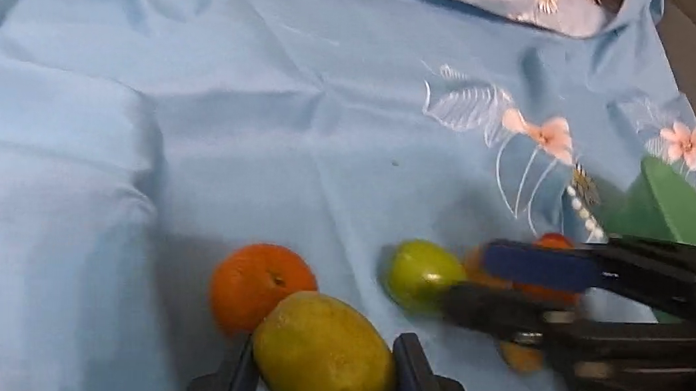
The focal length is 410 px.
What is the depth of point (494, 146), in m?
0.292
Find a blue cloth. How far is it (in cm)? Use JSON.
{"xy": [175, 77], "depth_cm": 19.3}
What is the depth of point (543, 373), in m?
0.197
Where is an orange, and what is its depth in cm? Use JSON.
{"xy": [253, 278], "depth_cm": 14.0}
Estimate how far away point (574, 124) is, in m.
0.437
